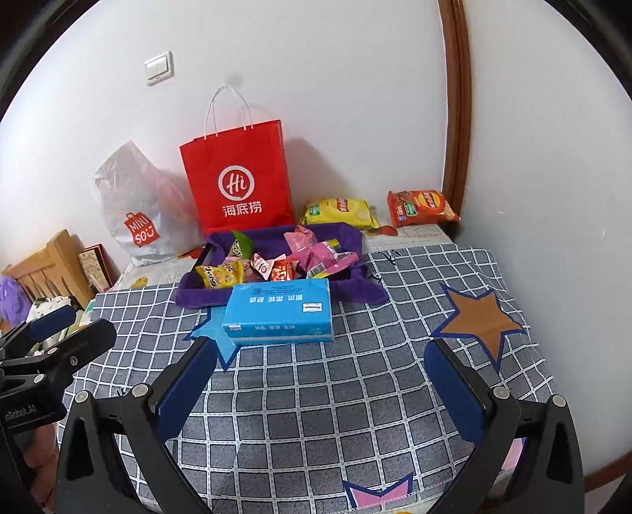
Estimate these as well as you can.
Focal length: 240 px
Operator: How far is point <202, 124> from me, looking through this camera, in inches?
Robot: Maybe 19.6 in.
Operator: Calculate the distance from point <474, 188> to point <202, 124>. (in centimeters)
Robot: roughly 75.3 cm
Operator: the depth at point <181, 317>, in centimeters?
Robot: 39.6 cm from the camera.
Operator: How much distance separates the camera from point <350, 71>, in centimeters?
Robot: Looks like 45.3 cm.
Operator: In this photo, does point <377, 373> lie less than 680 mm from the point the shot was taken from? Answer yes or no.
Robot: Yes
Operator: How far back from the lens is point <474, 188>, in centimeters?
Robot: It's 55.5 cm away.
